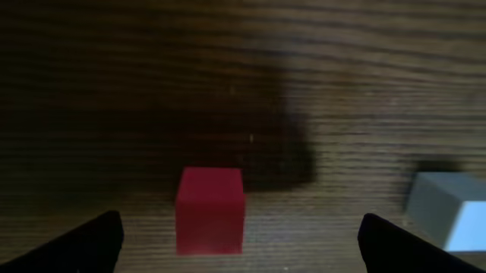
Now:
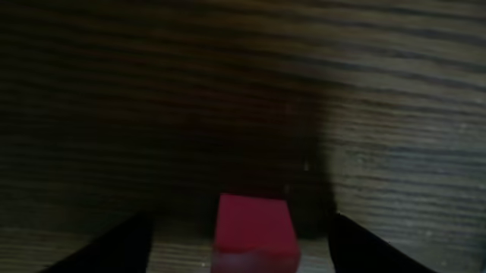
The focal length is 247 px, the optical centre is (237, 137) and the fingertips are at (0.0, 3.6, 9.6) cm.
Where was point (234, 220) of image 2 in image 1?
[194, 183]
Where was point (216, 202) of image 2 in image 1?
[180, 174]
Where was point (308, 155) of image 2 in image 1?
[256, 129]
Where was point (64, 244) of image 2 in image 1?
[48, 228]
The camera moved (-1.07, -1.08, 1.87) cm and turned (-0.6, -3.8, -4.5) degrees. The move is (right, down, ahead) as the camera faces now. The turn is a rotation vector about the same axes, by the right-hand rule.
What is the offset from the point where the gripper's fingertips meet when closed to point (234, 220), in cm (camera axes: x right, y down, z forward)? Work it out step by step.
In image 1: (194, 183)
Lens distortion: small
Without the rotation = (194, 183) rotated by (0.6, 3.8, 4.5) degrees = (207, 177)
Disparity in y = 177 - 220 = -43 px
Pixels from centre = 177 - 137 = 40 px
Depth = (focal length * move down - pixels from centre * move ahead) / disparity = (247 * (-1.08) - 40 * 1.87) / (-43) = (-266.76 - 74.8) / (-43) = -341.56 / (-43) = 7.9 cm
Right of the camera = (x - centre x) * depth / focal length = (234 - 237) * 7.9 / 247 = -0.1 cm
Down from the camera = (y - centre y) * depth / focal length = (220 - 137) * 7.9 / 247 = 2.7 cm
From the fingertips = (right, down, depth) - fingertips = (-0.1, 2.7, 7.9) - (0.0, 3.6, 9.6) = (-0.1, -0.9, -1.7) cm
Would the fingertips close on that exact spot? maybe
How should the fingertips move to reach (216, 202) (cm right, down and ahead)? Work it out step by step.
In image 1: (180, 174)
Lens distortion: small
Without the rotation = (180, 174) rotated by (0.6, 3.8, 4.5) degrees = (194, 167)
Disparity in y = 167 - 202 = -35 px
Pixels from centre = 167 - 137 = 30 px
Depth = (focal length * move down - pixels from centre * move ahead) / disparity = (247 * (-1.08) - 30 * 1.87) / (-35) = (-266.76 - 56.1) / (-35) = -322.86 / (-35) = 9.2 cm
Right of the camera = (x - centre x) * depth / focal length = (216 - 237) * 9.2 / 247 = -0.8 cm
Down from the camera = (y - centre y) * depth / focal length = (202 - 137) * 9.2 / 247 = 2.4 cm
From the fingertips = (right, down, depth) - fingertips = (-0.8, 2.4, 9.2) - (0.0, 3.6, 9.6) = (-0.8, -1.2, -0.4) cm
Would the fingertips close on that exact spot? maybe
